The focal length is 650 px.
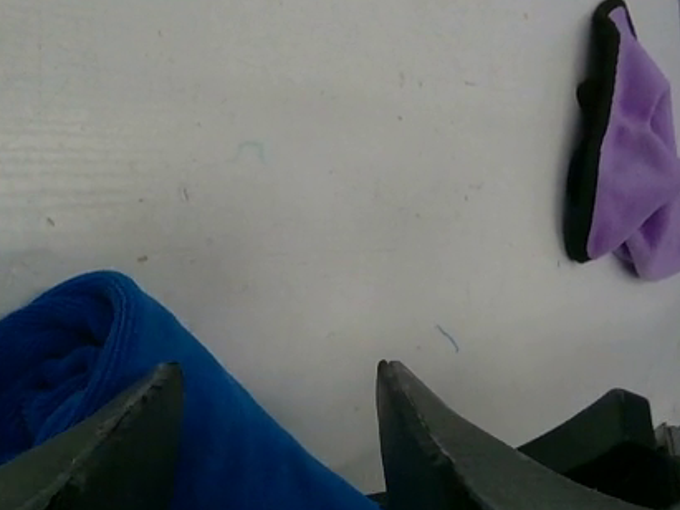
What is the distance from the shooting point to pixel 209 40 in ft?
0.79

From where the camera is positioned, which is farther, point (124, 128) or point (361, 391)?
point (361, 391)

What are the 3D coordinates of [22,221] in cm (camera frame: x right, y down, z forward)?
(-9.5, -1.0, 18.9)

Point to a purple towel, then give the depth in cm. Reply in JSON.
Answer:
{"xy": [637, 169], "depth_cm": 43.7}

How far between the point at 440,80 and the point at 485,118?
4.5 cm

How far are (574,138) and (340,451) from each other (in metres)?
0.30

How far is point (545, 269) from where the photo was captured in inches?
16.58

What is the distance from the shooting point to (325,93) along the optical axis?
285 mm

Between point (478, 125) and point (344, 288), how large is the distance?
0.15m

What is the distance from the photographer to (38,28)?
19.5cm

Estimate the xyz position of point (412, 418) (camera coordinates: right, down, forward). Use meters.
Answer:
(0.012, 0.027, 0.106)

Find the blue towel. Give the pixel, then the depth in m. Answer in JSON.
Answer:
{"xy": [191, 459], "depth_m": 0.162}

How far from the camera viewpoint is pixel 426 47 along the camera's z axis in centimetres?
34.1

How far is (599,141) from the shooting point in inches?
17.29

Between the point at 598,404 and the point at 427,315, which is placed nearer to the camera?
the point at 598,404

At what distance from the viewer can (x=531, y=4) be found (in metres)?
0.43

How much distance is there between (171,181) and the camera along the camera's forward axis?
0.23 meters

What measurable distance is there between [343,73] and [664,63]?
17.52 inches

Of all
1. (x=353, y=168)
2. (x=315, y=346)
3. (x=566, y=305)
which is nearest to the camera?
(x=315, y=346)
